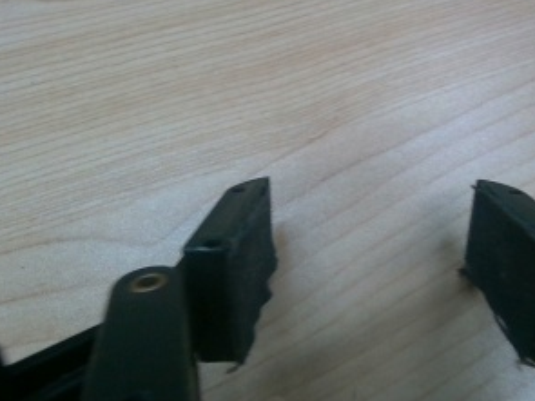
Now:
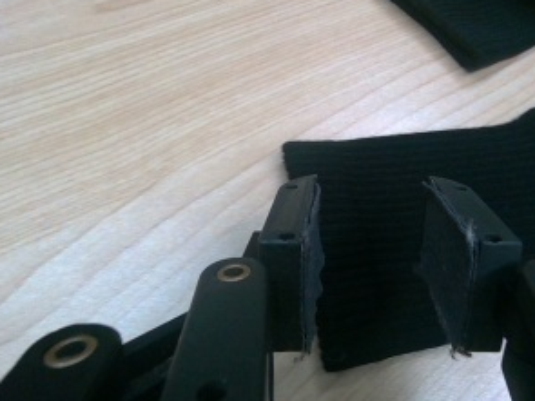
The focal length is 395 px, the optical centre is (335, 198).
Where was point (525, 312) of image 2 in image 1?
on the gripper
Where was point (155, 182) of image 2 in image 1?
[326, 132]
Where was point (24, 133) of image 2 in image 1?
[198, 63]
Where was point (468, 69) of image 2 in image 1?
out of view
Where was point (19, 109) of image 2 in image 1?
[193, 38]
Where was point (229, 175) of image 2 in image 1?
[405, 136]
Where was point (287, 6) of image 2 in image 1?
out of view
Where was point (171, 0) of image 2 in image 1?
out of view
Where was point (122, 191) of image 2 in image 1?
[292, 136]
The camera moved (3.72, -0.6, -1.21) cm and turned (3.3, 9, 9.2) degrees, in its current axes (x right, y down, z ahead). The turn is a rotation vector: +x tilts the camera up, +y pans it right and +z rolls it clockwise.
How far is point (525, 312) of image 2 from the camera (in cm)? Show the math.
In image 1: it moves with the camera, so can't triangulate
Estimated depth ~ 6.6 cm
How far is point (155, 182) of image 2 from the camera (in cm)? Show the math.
In image 1: (326, 132)
Lens distortion: small
Without the rotation = (326, 132) rotated by (-3.3, -9, -9.2) degrees = (255, 161)
Shift in x = 255 - 155 = 100 px
Pixels from centre = 255 - 335 = -80 px
Depth = (focal length * move right - pixels from centre * move ahead) / shift = (395 * 3.72 - (-80) * (-1.21)) / 100 = (1469.4 - 96.8) / 100 = 1372.6 / 100 = 13.7 cm
